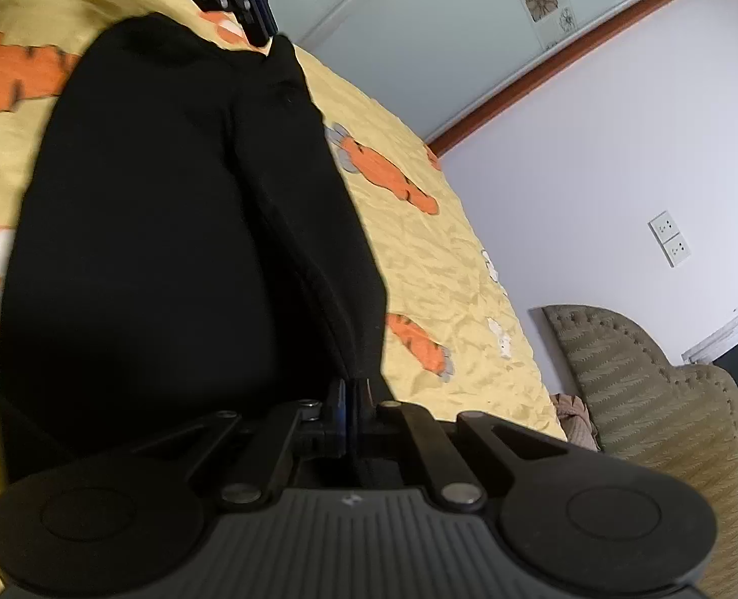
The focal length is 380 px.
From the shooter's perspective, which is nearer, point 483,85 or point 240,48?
point 240,48

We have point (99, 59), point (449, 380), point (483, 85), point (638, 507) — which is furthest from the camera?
point (483, 85)

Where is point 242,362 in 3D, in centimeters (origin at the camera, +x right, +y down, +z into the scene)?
(-5.4, 2.7, 15.3)

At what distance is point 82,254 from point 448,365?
32.4cm

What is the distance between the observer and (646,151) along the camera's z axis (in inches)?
38.02

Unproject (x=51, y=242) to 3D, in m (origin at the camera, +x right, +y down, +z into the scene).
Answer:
(-0.128, -0.024, 0.110)

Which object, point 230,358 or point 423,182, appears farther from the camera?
point 423,182

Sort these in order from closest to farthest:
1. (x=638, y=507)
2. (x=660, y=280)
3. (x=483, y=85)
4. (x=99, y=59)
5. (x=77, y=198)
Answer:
(x=638, y=507)
(x=77, y=198)
(x=99, y=59)
(x=660, y=280)
(x=483, y=85)

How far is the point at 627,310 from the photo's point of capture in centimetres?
100.7

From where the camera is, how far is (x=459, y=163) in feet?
4.404

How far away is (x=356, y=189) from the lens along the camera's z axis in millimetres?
391

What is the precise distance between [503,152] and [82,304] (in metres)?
1.394

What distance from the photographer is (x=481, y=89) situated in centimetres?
118.2

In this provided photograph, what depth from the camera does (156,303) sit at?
141mm

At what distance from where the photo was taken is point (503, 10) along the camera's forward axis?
0.838m

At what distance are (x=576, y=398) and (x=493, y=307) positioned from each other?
0.744 m

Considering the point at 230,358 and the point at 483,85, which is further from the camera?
the point at 483,85

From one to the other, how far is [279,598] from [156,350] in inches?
4.90

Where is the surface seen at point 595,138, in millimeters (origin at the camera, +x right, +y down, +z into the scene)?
(803, -569, 1067)

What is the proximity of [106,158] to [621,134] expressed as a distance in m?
1.439

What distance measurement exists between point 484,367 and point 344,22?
32.84 inches

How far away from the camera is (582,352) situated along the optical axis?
1.055 m

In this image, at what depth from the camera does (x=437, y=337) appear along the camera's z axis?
37.2cm
